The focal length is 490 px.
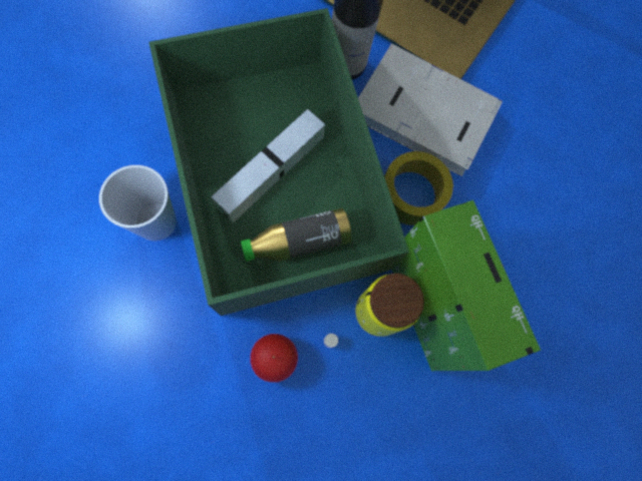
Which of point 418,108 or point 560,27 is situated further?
point 560,27

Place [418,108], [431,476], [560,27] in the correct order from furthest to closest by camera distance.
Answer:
[560,27] > [418,108] > [431,476]

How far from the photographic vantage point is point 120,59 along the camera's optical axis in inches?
31.48

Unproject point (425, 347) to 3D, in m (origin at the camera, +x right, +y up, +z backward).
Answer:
(0.149, -0.152, -0.692)

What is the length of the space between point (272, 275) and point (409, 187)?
0.849 feet

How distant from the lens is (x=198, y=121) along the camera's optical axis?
2.549 feet

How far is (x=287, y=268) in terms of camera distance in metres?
0.725

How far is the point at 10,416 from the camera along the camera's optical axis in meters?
0.650

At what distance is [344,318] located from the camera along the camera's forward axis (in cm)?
71.5

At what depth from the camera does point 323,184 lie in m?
0.764

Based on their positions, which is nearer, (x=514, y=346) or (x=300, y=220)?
(x=514, y=346)

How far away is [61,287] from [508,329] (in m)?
0.600

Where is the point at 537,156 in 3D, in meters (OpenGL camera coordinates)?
(0.358, 0.139, -0.806)

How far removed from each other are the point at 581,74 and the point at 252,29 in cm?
57.7

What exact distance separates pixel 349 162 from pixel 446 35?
0.295 metres

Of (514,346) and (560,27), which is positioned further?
(560,27)

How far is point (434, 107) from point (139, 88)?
0.478m

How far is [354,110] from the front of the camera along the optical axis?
0.682 metres

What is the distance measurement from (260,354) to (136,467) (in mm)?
223

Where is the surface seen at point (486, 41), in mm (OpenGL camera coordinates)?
(287, 346, -845)

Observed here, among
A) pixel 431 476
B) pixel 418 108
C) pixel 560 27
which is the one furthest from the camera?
pixel 560 27

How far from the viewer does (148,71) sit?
2.617ft

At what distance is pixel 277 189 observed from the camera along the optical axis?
75.6 cm
